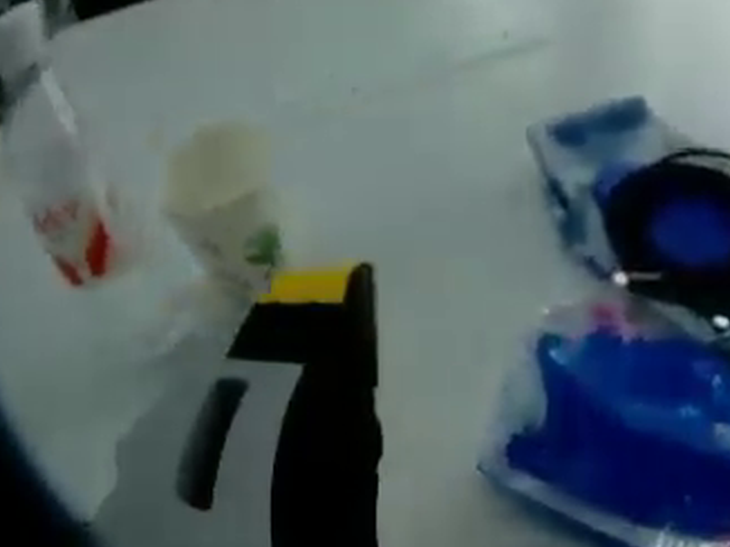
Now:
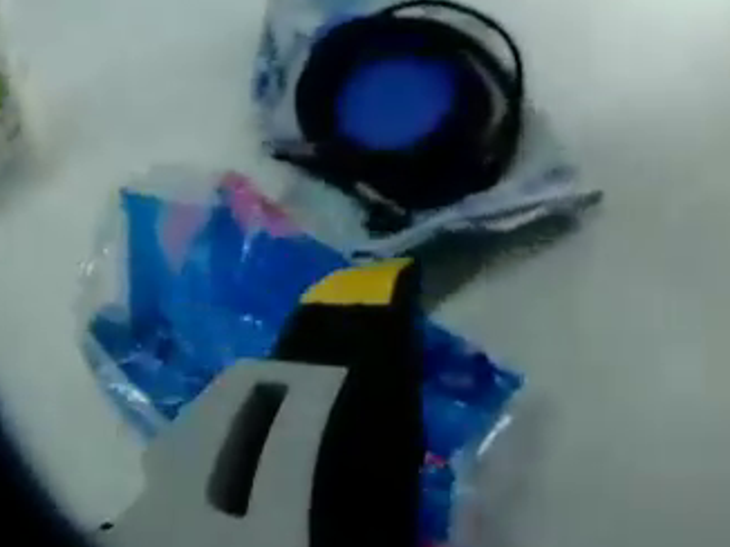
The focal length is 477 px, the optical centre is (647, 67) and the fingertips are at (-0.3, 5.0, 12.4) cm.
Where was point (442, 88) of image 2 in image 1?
[729, 217]
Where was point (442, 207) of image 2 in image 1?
out of view
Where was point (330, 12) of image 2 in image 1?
[603, 163]
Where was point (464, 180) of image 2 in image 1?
out of view
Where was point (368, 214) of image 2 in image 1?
[708, 316]
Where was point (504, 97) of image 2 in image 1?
out of view
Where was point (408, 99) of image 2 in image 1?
[705, 228]
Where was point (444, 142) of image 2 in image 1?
out of view
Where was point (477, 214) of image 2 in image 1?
out of view
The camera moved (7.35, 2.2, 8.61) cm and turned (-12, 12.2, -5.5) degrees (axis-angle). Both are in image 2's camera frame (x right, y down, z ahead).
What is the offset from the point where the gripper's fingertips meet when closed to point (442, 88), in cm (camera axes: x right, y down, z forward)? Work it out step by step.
In image 1: (729, 217)
Lens distortion: too large to triangulate
Depth ≈ 19.9 cm
Right of the camera ≈ -9.2 cm
Down from the camera ≈ 1.0 cm
Offset = (right, down, depth) − fingertips = (-9.2, 1.0, 19.9) − (-0.3, 5.0, 12.4) = (-8.9, -4.0, 7.5) cm
Between the fingers? no
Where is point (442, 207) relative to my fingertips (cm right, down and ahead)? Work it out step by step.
In image 1: out of view, so can't triangulate
Depth ≈ 16.0 cm
Right of the camera ≈ -7.6 cm
Down from the camera ≈ 5.2 cm
Offset = (right, down, depth) − fingertips = (-7.6, 5.2, 16.0) − (-0.3, 5.0, 12.4) = (-7.3, 0.2, 3.6) cm
Between the fingers? no
